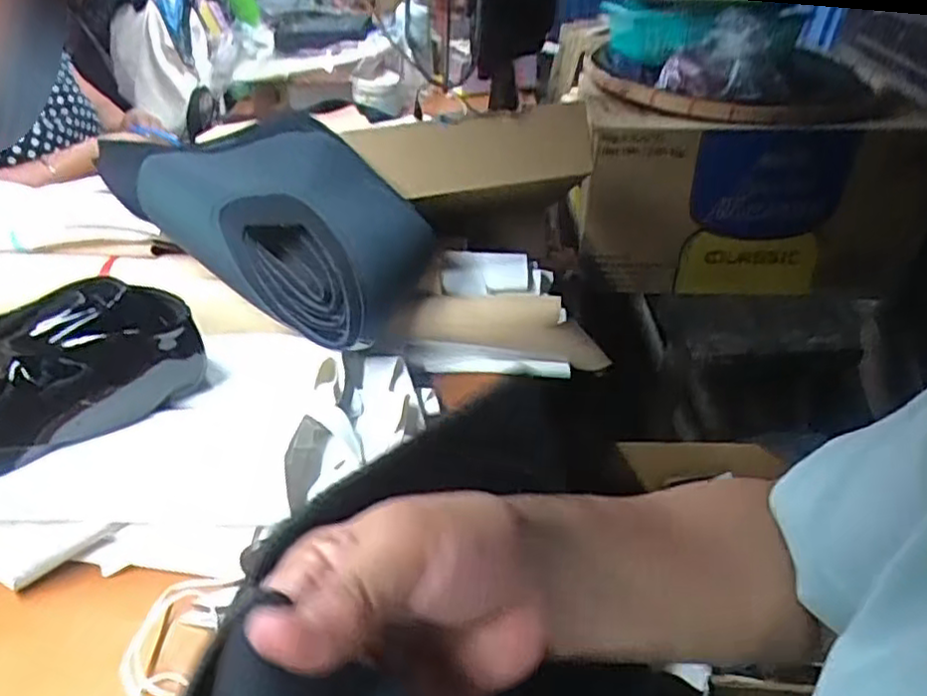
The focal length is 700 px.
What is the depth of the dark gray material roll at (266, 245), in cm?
61.0
